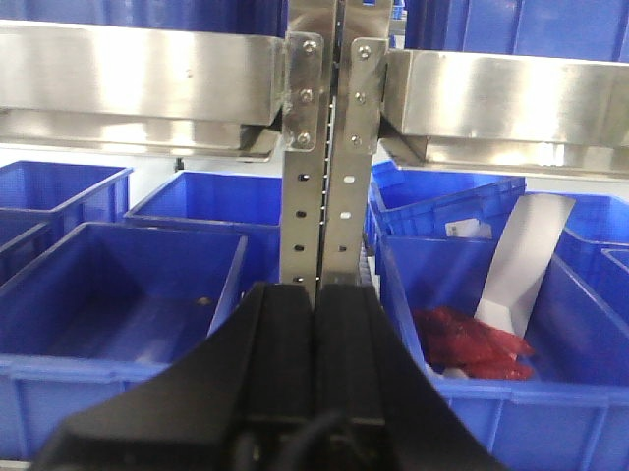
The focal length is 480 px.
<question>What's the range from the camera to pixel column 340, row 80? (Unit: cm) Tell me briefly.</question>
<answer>Relative to the camera, pixel column 340, row 80 sits at a depth of 52.9 cm.</answer>
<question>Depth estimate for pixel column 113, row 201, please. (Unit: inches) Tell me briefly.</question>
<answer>Pixel column 113, row 201 sits 54.1 in from the camera.</answer>
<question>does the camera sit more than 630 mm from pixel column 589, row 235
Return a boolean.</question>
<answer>true</answer>
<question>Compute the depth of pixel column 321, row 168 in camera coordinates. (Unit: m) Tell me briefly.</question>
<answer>Pixel column 321, row 168 appears at a camera distance of 0.587 m.</answer>
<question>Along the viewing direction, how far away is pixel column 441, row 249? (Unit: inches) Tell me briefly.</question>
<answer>Looking through the camera, pixel column 441, row 249 is about 43.1 in away.</answer>
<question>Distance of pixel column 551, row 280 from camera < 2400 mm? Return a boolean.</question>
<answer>true</answer>
